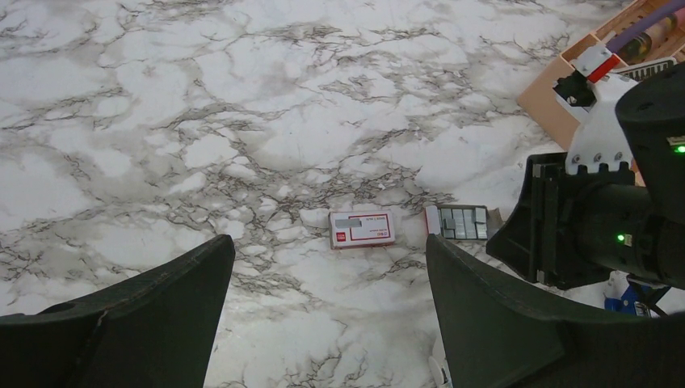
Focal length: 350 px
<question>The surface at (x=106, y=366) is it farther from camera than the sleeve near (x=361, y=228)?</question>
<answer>No.</answer>
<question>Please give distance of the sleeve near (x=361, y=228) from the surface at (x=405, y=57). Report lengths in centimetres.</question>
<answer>My estimate is 25.5 centimetres.</answer>
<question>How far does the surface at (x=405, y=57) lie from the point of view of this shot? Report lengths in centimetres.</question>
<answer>47.6 centimetres, roughly.</answer>
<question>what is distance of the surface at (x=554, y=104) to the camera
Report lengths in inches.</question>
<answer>The depth is 17.0 inches.</answer>
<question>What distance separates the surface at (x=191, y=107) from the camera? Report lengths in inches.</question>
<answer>Looks like 16.2 inches.</answer>
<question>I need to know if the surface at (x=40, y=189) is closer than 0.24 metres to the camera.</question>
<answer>No.</answer>
